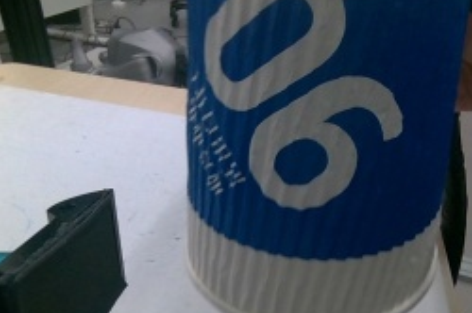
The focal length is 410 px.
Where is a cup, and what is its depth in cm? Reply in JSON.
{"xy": [327, 55], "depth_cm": 7.4}
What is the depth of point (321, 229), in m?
0.09
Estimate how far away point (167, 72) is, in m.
1.84
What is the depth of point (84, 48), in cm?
223.0
